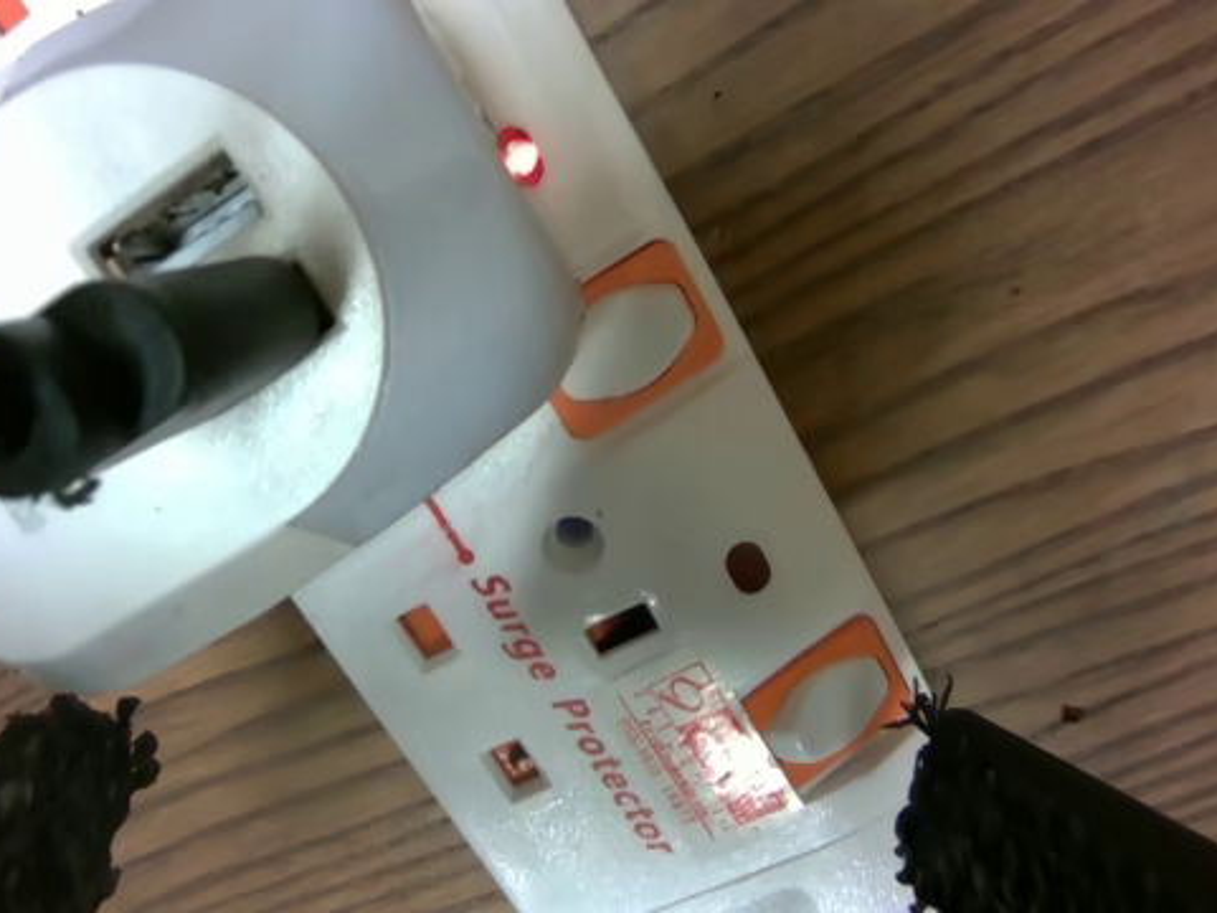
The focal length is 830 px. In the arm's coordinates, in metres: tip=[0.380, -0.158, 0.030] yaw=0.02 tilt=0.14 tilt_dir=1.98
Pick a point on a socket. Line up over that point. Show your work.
Socket: at (637, 632)
Where the gripper would land: (529, 698)
Gap right in the image ~ 0.013 m
Gap up in the image ~ 0.010 m
Image right, in the arm's axes = (cos(yaw), sin(yaw)) = (cos(0.02), sin(0.02)) = (1.000, 0.020)
Image up, in the arm's axes = (-sin(yaw), cos(yaw)) = (-0.020, 1.000)
Move = gap right * image right + gap up * image up = 0.013 * (1.000, 0.020) + 0.010 * (-0.020, 1.000) = (0.013, 0.010) m
Target = tip + move = (0.380, -0.158) + (0.013, 0.010) = (0.393, -0.148) m
Length of the move = sqrt(0.013**2 + 0.010**2) = 0.016 m
Already lined up (within 0.02 m)? 0.016 < 0.02, so yes
